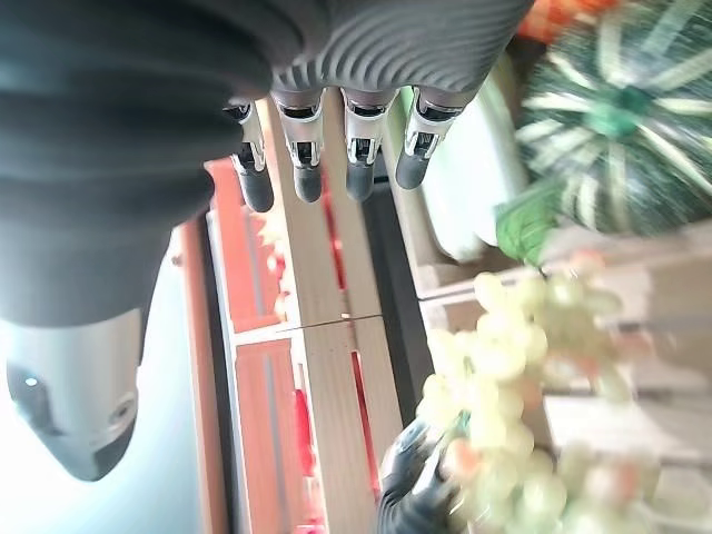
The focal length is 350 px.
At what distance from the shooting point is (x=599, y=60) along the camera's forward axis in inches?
13.74

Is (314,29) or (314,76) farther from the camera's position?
(314,76)

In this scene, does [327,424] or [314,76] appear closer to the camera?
[314,76]

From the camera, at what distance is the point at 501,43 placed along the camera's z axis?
8.0 centimetres

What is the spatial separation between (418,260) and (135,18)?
45.1 centimetres

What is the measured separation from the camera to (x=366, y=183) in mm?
180

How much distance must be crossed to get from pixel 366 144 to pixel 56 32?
129 mm

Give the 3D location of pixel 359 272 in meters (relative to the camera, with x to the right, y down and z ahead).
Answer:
(0.030, -0.016, 0.490)

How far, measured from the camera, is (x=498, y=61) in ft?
1.352

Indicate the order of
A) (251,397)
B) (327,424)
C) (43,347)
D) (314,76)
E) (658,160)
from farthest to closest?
(251,397)
(327,424)
(658,160)
(314,76)
(43,347)

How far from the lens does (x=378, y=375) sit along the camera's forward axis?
1.560 ft

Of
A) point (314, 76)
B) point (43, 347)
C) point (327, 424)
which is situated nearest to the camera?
point (43, 347)

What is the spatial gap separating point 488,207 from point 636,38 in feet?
0.652

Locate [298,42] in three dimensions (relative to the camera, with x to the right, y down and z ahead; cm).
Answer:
(-0.7, -4.2, 6.1)

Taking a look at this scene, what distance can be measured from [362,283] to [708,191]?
0.351 m

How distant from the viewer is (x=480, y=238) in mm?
466

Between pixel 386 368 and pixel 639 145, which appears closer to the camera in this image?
pixel 639 145

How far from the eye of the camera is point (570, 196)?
380 millimetres

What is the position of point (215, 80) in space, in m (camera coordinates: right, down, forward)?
(-0.019, -0.031, 0.054)

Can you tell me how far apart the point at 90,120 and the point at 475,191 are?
46.4 cm

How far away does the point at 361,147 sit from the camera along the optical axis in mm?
158

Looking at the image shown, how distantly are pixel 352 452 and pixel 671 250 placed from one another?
393 millimetres

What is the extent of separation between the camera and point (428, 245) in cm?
48.7
